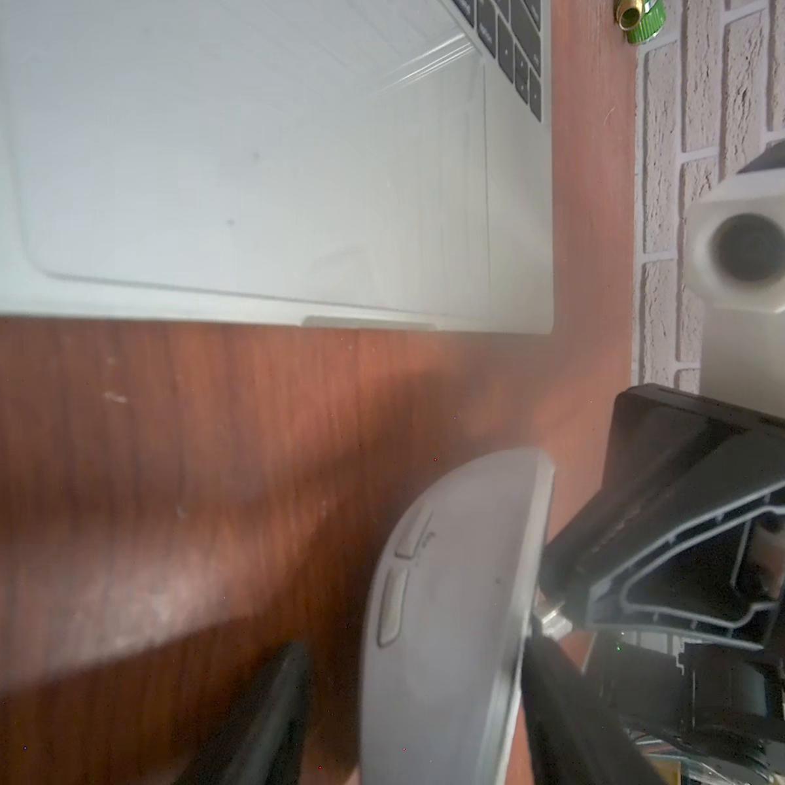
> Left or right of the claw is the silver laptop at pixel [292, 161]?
Left.
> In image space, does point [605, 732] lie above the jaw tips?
No.
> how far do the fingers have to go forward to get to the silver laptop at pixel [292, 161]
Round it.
4 centimeters.
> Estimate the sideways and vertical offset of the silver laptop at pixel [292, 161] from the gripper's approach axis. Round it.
Left: 3 centimeters, then up: 9 centimeters.
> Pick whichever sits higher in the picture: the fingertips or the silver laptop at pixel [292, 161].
The silver laptop at pixel [292, 161].
